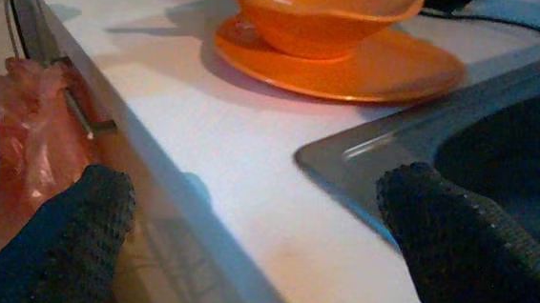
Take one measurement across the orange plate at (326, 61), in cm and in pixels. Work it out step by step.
Physical size: about 21.5 cm
Edge pixels: (218, 53), (464, 73)
Size in the image = sqrt((464 - 218)^2 + (73 - 53)^2) = 247 px
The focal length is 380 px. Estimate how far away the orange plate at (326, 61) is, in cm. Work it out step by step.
Distance from the camera = focal length * physical size / size in the image = 380 * 21.5 / 247 = 33.1 cm
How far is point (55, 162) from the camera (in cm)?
43.3
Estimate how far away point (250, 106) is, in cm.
29.9
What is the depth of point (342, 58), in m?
0.360
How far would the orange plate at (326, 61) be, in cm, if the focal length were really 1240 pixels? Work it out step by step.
Distance from the camera = focal length * physical size / size in the image = 1240 * 21.5 / 247 = 107.9 cm
